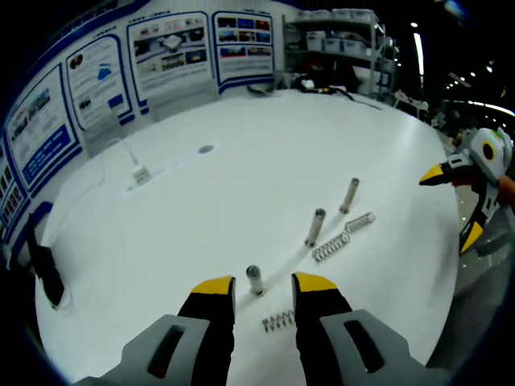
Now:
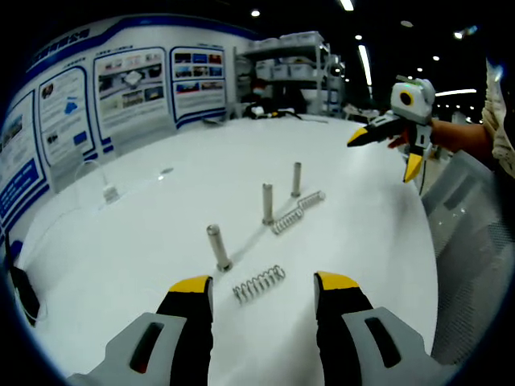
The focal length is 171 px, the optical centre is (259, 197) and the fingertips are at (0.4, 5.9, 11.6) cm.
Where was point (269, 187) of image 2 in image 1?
[322, 213]
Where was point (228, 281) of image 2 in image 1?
[259, 309]
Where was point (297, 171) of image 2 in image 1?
[352, 189]
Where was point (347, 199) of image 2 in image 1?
[395, 227]
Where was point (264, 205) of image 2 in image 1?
[311, 230]
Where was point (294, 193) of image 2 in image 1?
[343, 208]
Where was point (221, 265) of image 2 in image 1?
[255, 290]
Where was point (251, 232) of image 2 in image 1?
[291, 253]
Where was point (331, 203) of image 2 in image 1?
[379, 229]
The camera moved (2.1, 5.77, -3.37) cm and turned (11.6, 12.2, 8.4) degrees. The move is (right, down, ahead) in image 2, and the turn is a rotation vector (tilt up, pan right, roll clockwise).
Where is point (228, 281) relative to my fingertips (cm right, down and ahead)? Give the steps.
Match in image 1: (259, 309)
Lens distortion: too large to triangulate
Depth by eye ≈ 15.6 cm
Right of the camera ≈ -3.1 cm
Down from the camera ≈ 8.5 cm
Offset = (right, down, depth) - fingertips = (-3.1, 8.5, 15.6) - (0.4, 5.9, 11.6) = (-3.5, 2.6, 4.0) cm
Between the fingers? no
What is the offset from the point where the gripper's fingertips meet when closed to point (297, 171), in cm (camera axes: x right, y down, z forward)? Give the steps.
Match in image 1: (352, 189)
Lens distortion: large, but it has little effect on this depth
With the camera's turn undone = (352, 189) rotated by (-11.6, -12.2, -8.4) degrees = (310, 213)
Disparity in y = 213 - 171 = 42 px
Pixels from centre = 213 - 197 = 16 px
Depth = (focal length · move down - pixels from centre · move ahead) / disparity = (171 · 5.77 - 16 · (-3.37)) / 42 = (986.67 - (-53.92)) / 42 = 1040.59 / 42 = 24.8 cm
Right of the camera = (x - centre x) · depth / focal length = (297 - 259) · 24.8 / 171 = 5.5 cm
Down from the camera = (y - centre y) · depth / focal length = (171 - 197) · 24.8 / 171 = -3.8 cm
Offset = (right, down, depth) - fingertips = (5.5, -3.8, 24.8) - (0.4, 5.9, 11.6) = (5.1, -9.7, 13.2) cm
Between the fingers? no
